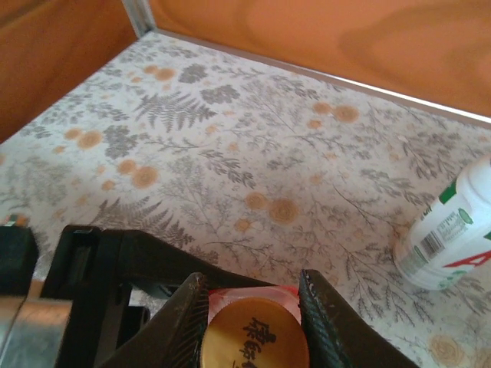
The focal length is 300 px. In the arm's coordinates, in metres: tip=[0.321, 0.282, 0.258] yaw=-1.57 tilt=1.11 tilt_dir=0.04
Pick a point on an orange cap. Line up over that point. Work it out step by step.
Orange cap: pixel (257, 339)
Where the gripper would land: (275, 366)
Gap right in the picture ≈ 0.002 m
Gap up in the picture ≈ -0.017 m (measured in the arm's xy plane; from this camera angle, the point appears above the landing spot)
Picture right, in the arm's axes = (cos(yaw), sin(yaw)) = (cos(-1.57), sin(-1.57)) = (0.001, -1.000)
Picture up, in the arm's axes = (-sin(yaw), cos(yaw)) = (1.000, 0.001)
Move = gap right × picture right + gap up × picture up = 0.002 × (0.001, -1.000) + (-0.017) × (1.000, 0.001) = (-0.017, -0.002) m
Target = tip + move = (0.321, 0.282) + (-0.017, -0.002) = (0.304, 0.280) m
Length of the move = √((-0.017)² + (-0.002)²) = 0.017 m
Already lined up (within 0.02 m)? 0.017 < 0.02, so yes
